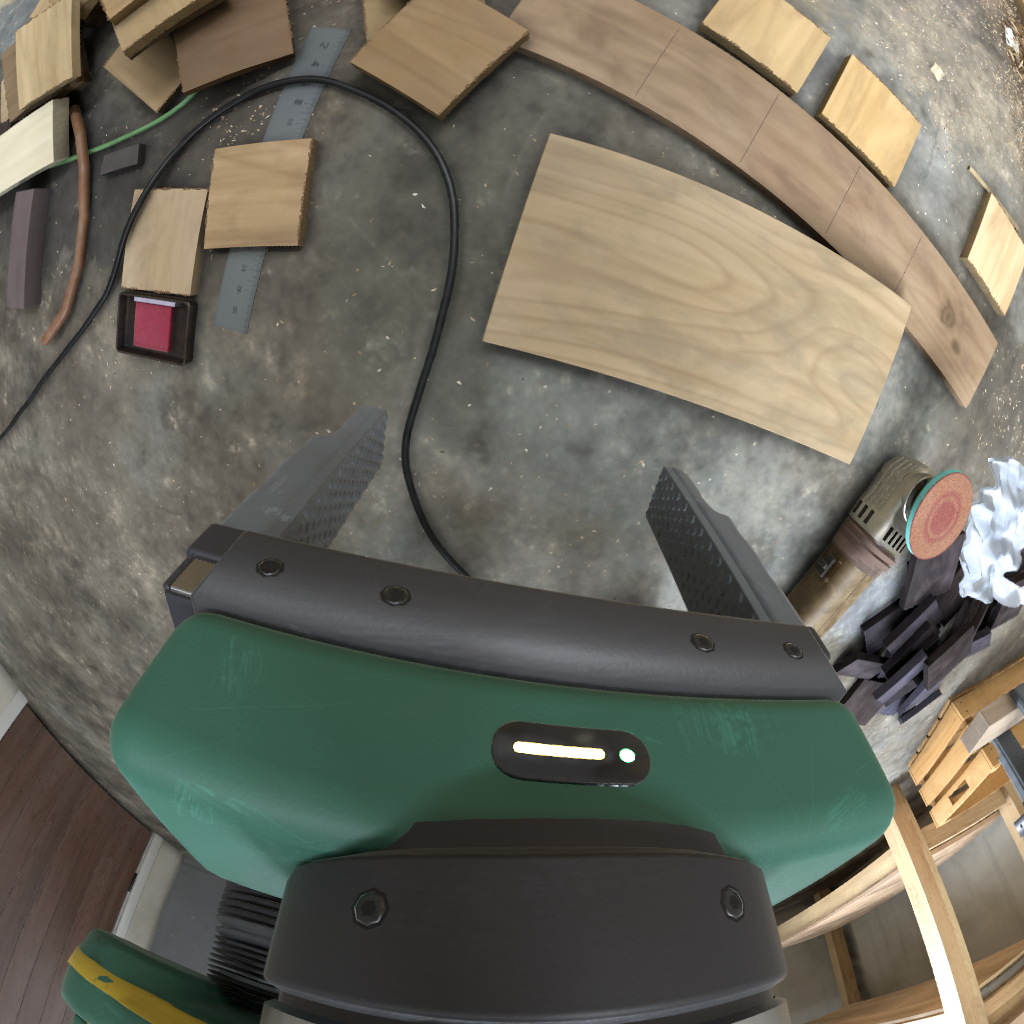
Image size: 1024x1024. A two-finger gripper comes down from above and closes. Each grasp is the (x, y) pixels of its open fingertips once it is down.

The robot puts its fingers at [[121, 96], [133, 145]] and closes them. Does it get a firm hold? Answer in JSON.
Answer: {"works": false, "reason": "finger_hits_object"}

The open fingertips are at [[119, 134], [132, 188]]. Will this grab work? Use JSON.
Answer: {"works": true}

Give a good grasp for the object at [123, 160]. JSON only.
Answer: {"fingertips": [[122, 180], [127, 140]]}

